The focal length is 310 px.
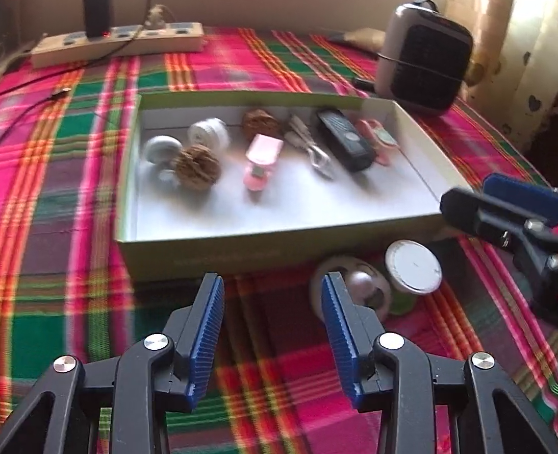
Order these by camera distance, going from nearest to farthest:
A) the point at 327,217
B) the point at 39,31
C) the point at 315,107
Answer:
the point at 327,217 → the point at 315,107 → the point at 39,31

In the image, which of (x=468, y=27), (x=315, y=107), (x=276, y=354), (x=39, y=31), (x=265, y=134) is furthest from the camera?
(x=468, y=27)

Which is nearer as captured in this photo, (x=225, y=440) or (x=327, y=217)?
(x=225, y=440)

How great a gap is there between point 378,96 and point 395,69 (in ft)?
0.170

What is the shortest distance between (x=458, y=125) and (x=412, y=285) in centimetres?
33.8

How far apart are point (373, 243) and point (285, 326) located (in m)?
0.072

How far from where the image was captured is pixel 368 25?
547 mm

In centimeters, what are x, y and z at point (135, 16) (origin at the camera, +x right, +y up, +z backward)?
(-25.8, 37.3, -42.7)

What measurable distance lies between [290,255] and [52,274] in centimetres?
13.8

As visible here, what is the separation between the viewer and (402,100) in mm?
341

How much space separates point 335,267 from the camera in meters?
0.166

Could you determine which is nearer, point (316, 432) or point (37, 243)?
point (316, 432)

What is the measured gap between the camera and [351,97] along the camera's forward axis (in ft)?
0.881

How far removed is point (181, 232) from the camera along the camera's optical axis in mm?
181

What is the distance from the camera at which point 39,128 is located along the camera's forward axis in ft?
0.713

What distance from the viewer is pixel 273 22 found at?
0.508 m

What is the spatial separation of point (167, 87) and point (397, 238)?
265 millimetres

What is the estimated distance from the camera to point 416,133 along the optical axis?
10.19 inches

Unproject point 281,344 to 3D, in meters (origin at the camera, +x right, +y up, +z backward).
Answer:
(0.002, -0.060, -0.151)

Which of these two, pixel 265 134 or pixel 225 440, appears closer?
pixel 225 440

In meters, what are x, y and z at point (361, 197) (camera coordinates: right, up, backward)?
(0.063, 0.022, -0.232)

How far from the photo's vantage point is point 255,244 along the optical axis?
0.151 m

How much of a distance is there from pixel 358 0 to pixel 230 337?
2.122 feet
